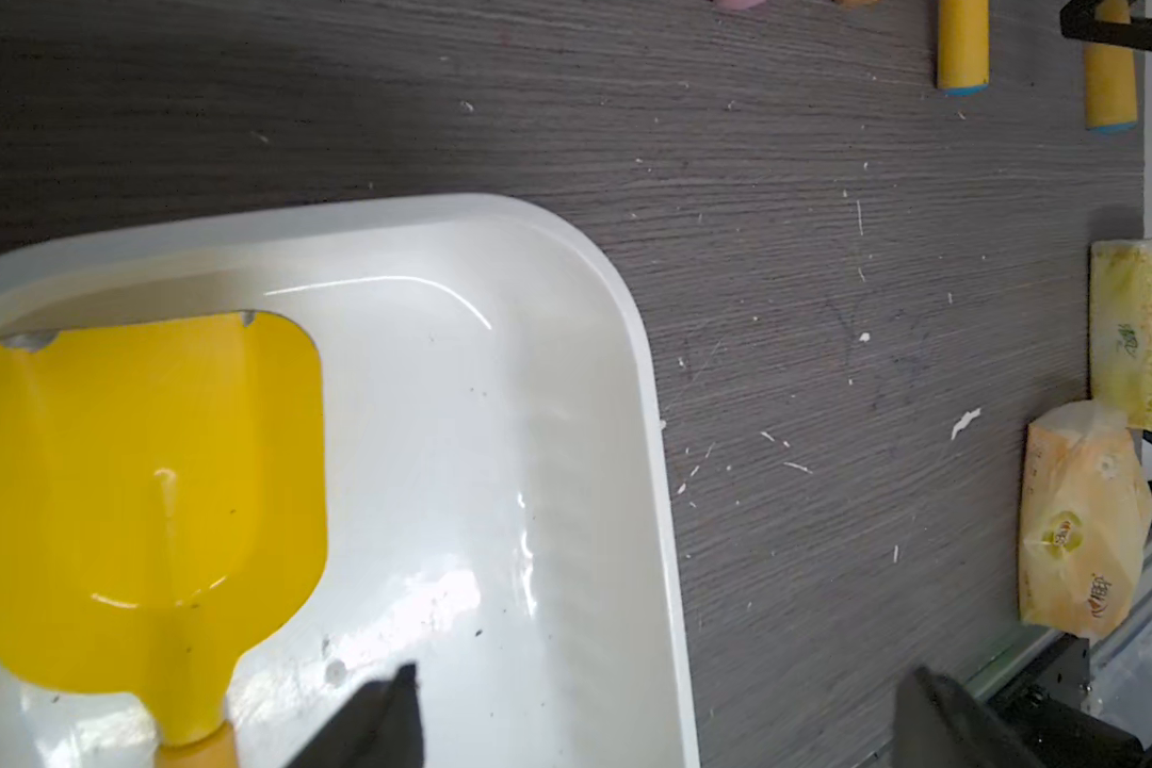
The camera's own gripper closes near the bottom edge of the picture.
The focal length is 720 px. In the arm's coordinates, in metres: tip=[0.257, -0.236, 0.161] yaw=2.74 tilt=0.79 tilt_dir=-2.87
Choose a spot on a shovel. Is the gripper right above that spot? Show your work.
Shovel: pixel (131, 441)
Going straight down, the gripper lands at: (334, 508)
Offset right in the image ≈ -0.050 m
Offset up in the image ≈ 0.028 m
Image right, in the arm's axes = (cos(yaw), sin(yaw)) = (cos(2.74), sin(2.74)) = (-0.920, 0.391)
Image up, in the arm's axes = (-sin(yaw), cos(yaw)) = (-0.391, -0.920)
Move = offset right × image right + offset up × image up = -0.050 × (-0.920, 0.391) + 0.028 × (-0.391, -0.920) = (0.035, -0.045) m
Target = tip + move = (0.257, -0.236) + (0.035, -0.045) = (0.292, -0.281) m
Length of the move = √(0.035² + (-0.045)²) = 0.057 m
Lined up (within 0.02 m)? 0.057 ≥ 0.02, so no
